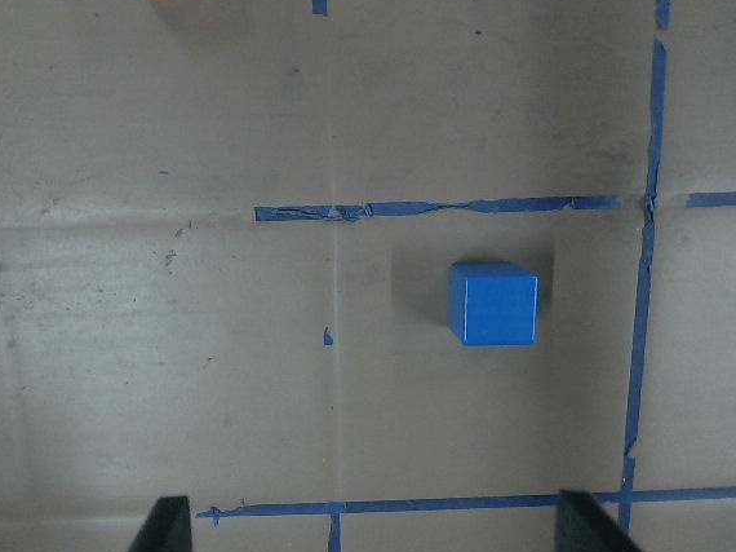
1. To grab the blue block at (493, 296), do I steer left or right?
That's right.
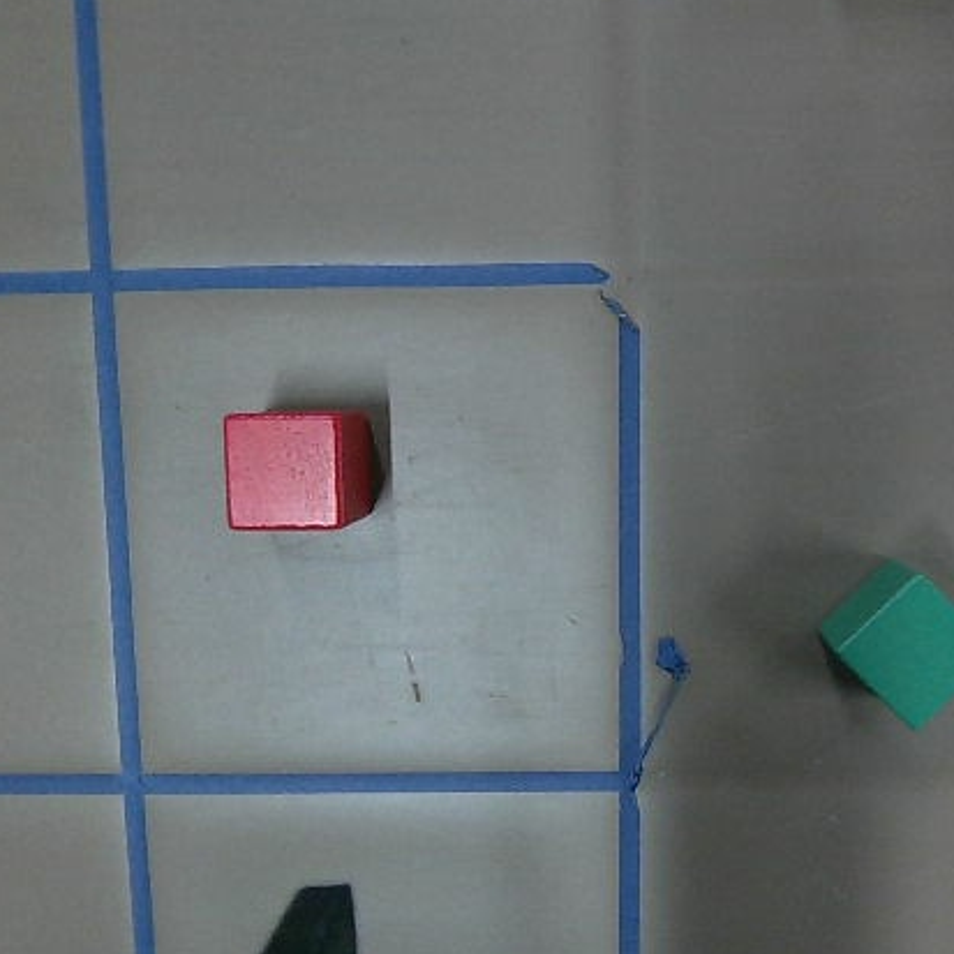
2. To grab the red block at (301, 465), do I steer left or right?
That's left.
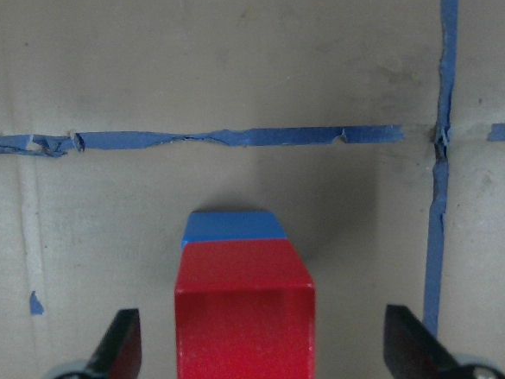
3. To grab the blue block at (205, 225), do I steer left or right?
That's left.
